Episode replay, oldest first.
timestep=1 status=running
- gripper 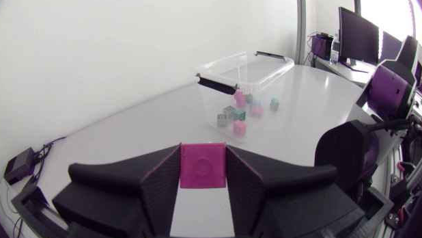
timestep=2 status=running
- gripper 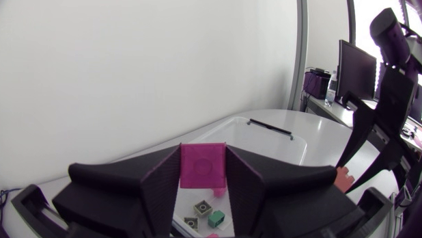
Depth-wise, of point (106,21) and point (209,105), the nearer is point (106,21).
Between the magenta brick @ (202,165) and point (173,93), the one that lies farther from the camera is point (173,93).
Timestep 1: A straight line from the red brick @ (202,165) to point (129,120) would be 51 centimeters long.
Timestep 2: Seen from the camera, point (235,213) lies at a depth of 7 centimeters.
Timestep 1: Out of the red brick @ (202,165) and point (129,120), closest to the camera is the red brick @ (202,165).
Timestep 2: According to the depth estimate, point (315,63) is 167 centimeters from the camera.
